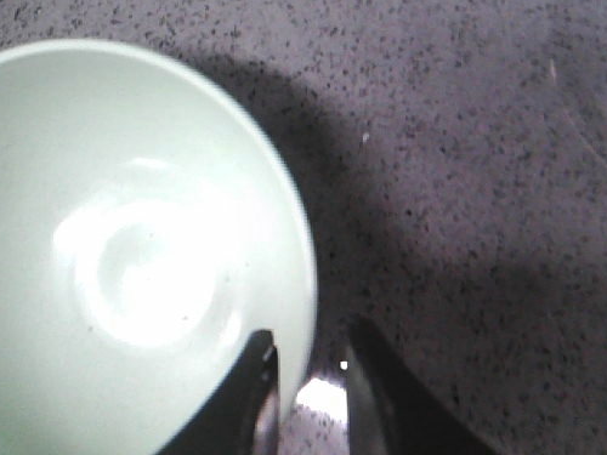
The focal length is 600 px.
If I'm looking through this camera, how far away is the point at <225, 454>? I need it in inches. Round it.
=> 3 in.
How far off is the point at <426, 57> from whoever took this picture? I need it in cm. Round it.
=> 20 cm.
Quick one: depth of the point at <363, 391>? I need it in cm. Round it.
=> 9 cm.
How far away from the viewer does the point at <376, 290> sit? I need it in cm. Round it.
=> 20 cm.
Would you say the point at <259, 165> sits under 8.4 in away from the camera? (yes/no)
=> Yes.
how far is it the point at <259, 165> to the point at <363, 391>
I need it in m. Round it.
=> 0.09 m.
